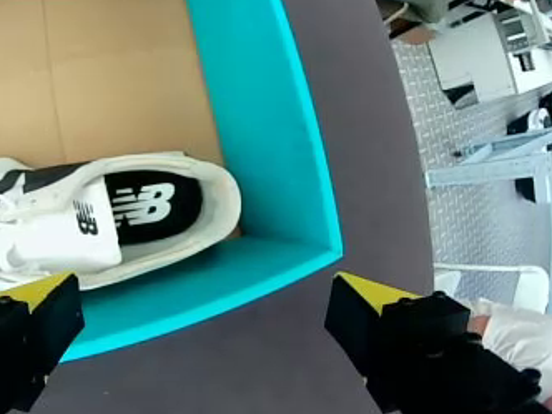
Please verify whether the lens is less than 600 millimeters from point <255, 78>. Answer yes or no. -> Yes
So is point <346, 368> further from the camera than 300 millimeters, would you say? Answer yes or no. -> Yes
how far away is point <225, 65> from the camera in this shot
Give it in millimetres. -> 281 millimeters
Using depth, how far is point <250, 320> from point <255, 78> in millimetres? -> 240 millimeters
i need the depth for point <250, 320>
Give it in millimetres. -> 356 millimeters
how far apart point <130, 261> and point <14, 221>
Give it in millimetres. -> 81 millimeters
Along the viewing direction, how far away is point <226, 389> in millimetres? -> 346 millimeters
